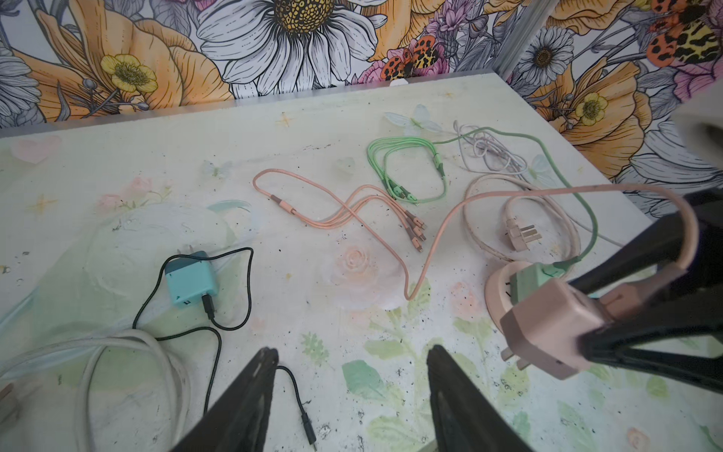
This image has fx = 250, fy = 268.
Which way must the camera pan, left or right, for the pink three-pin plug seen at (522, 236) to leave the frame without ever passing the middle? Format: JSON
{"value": "left"}
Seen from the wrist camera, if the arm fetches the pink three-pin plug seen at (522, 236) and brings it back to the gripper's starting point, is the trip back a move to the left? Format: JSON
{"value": "yes"}
